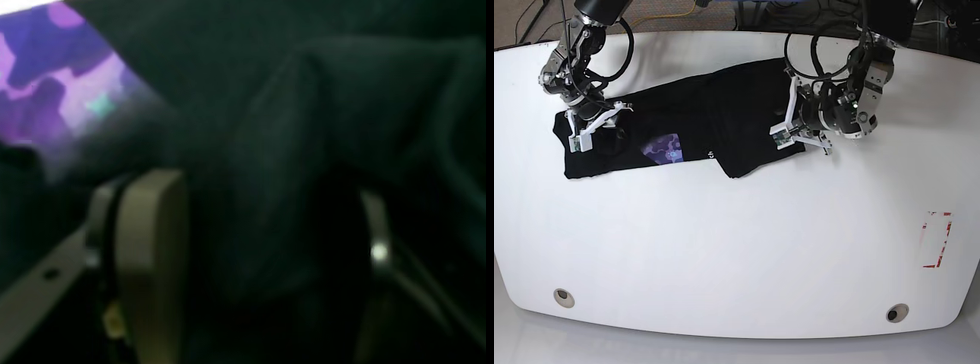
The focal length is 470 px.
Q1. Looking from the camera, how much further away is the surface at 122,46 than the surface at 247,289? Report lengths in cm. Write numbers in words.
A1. Two centimetres.

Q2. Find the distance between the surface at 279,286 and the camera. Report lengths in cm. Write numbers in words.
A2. Ten centimetres.

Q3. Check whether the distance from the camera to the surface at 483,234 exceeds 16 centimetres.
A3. No.

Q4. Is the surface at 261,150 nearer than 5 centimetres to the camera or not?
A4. No.

